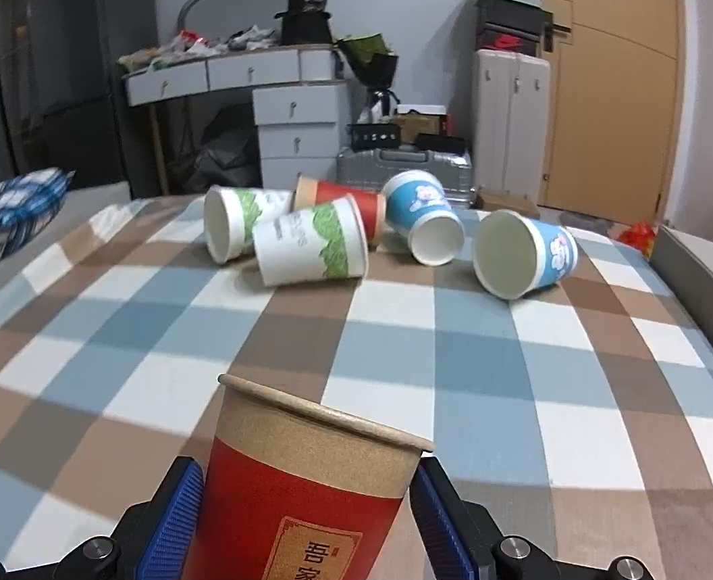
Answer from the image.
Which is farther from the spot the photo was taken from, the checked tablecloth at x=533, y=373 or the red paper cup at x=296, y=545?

the checked tablecloth

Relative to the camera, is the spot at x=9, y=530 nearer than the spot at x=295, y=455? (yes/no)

no

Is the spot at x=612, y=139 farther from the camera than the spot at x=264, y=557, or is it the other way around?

the spot at x=612, y=139

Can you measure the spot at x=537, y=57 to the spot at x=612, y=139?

68.8 cm

